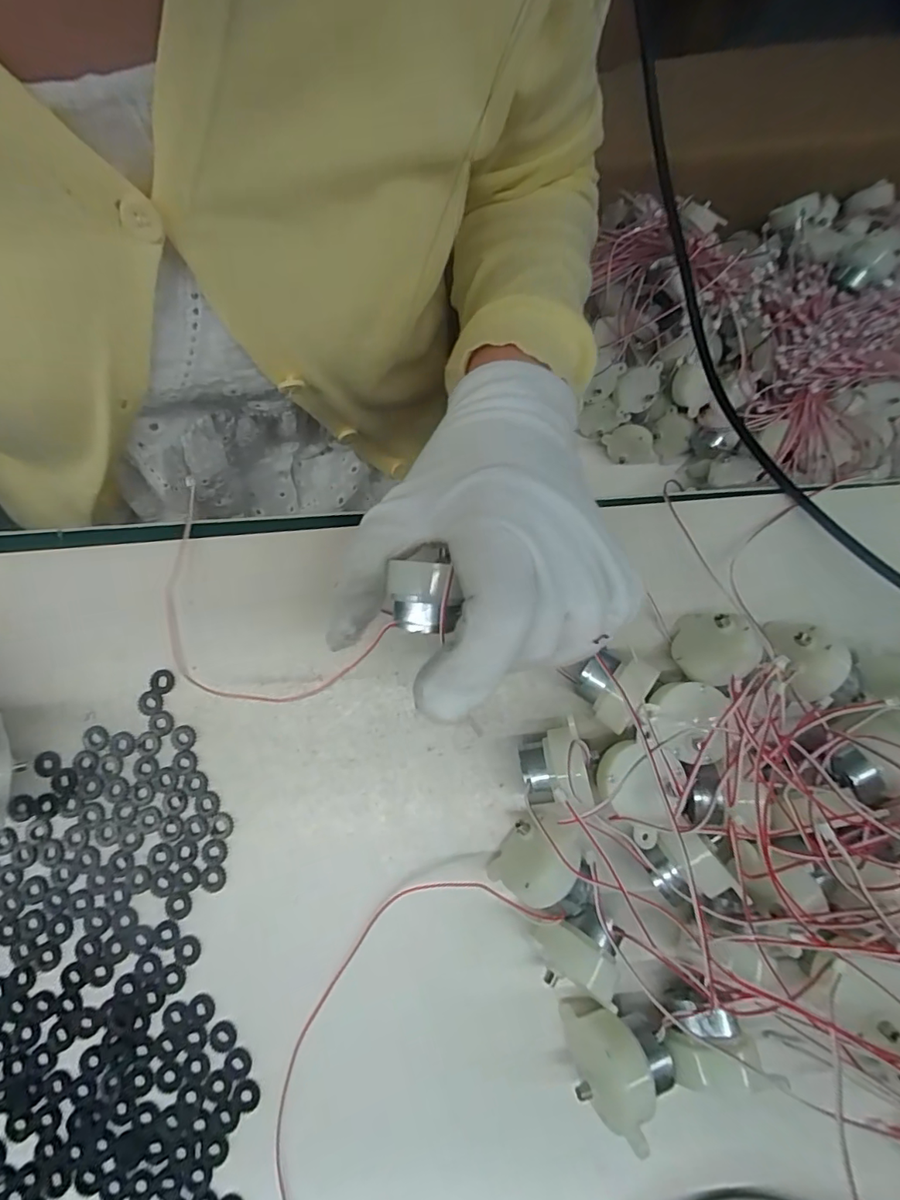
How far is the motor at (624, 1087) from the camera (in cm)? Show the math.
Edge pixels: (563, 998), (645, 1157)
True size ≈ 6.6 cm
Size in the image = √((645 - 563)² + (1157 - 998)²) = 179 px
Focal length ≈ 510 px
Depth = focal length · true size / size in the image = 510 · 6.6 / 179 = 18.8 cm
